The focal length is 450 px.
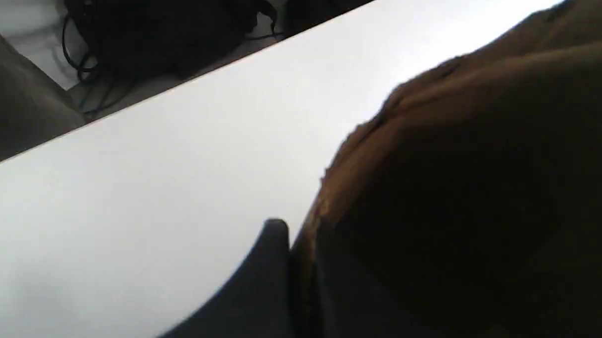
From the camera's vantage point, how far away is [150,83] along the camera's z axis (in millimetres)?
1141

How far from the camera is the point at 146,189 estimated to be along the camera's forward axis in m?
0.347

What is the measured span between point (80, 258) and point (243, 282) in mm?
279

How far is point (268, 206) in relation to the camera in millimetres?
367

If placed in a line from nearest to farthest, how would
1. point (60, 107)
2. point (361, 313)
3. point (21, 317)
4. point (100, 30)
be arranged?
point (361, 313)
point (21, 317)
point (60, 107)
point (100, 30)

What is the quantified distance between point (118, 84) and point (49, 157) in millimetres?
848

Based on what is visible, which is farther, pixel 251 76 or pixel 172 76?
pixel 172 76

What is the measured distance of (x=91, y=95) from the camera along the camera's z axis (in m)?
1.089

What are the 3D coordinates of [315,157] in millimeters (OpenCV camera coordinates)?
(13, -10, 393)

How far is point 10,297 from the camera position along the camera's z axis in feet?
0.985

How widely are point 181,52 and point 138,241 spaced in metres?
0.871

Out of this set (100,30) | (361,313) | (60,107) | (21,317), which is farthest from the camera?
(100,30)

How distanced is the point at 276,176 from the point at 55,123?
12.67 inches

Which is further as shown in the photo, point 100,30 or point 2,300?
point 100,30

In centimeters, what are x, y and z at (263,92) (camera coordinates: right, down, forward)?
(-3.4, -7.0, 40.3)

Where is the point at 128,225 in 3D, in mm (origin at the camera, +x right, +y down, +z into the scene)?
(-128, 42, 335)

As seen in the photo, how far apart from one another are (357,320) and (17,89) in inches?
20.21

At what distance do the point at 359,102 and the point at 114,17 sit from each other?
84.2 centimetres

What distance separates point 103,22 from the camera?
3.398 feet

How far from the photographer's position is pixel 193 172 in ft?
1.185

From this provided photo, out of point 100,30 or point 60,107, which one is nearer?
point 60,107

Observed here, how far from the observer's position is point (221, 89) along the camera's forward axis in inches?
15.50

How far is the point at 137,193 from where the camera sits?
345mm
